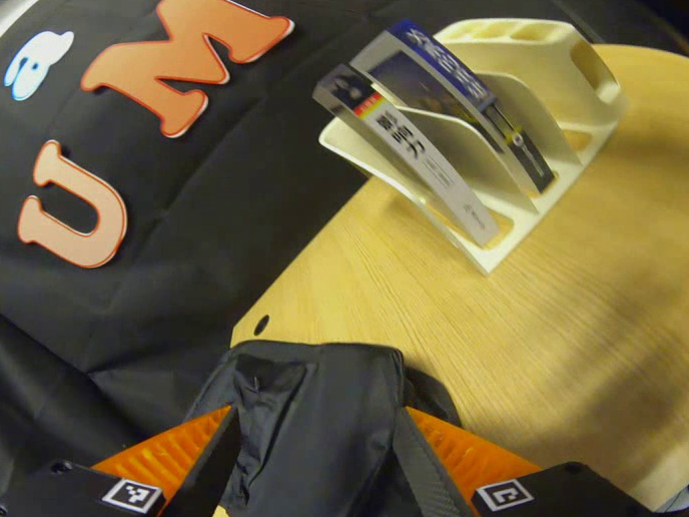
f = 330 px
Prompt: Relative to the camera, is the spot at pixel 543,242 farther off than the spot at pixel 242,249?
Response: Nope

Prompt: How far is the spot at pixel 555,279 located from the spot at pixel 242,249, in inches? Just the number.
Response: 25.6

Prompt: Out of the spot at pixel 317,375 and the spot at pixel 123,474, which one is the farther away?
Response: spot at pixel 317,375

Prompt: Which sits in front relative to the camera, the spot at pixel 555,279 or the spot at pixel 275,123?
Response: spot at pixel 555,279

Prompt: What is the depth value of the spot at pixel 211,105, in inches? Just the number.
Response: 21.3

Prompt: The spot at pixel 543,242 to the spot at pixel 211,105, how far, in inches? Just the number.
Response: 24.7

